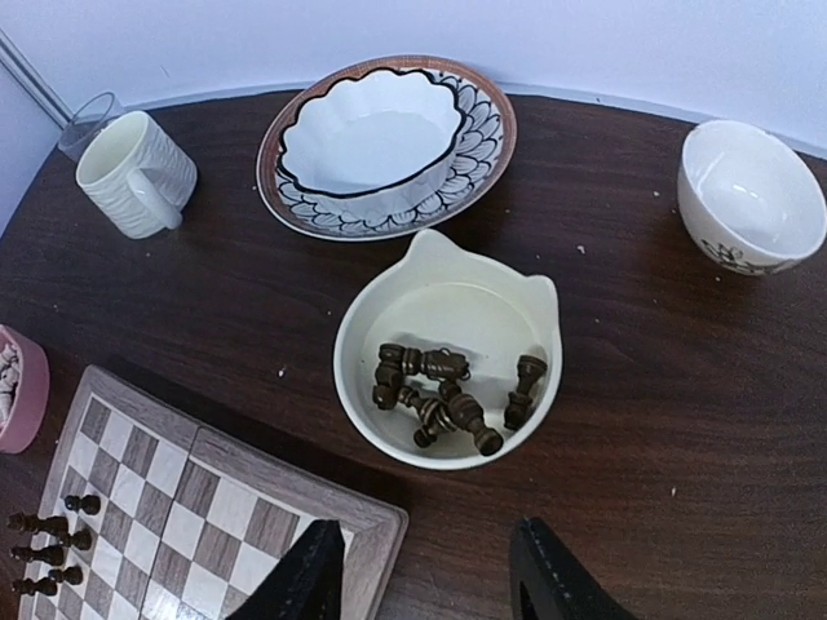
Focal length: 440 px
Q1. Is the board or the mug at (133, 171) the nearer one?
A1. The board.

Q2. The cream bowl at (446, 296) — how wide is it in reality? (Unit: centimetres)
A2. 12.7 cm.

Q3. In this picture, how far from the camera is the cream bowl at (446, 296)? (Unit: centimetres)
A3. 28.0 cm.

